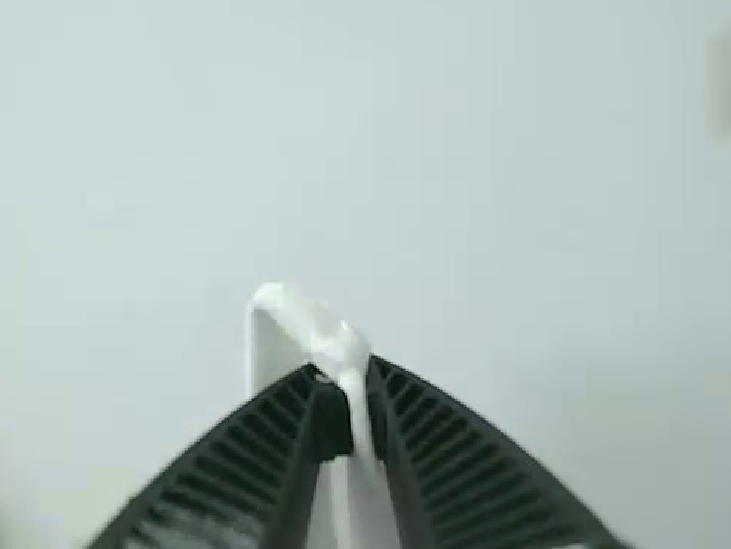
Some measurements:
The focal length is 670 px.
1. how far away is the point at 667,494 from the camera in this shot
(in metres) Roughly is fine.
Its depth is about 0.46m.
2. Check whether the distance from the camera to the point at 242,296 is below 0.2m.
no
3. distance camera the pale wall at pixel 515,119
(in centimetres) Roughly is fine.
Its depth is about 40cm.
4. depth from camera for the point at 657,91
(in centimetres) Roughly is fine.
Approximately 39cm.
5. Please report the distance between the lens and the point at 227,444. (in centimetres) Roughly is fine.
10cm.
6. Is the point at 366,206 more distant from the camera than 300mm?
yes
